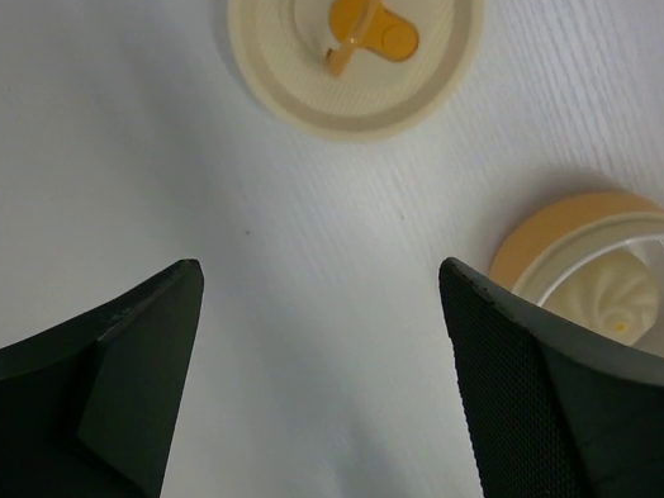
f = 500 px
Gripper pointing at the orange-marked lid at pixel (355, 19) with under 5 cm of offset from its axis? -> Yep.
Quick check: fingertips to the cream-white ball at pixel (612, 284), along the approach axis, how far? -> Still 4.5 cm.
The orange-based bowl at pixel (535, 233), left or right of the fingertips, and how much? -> Probably 11.2 cm to the right.
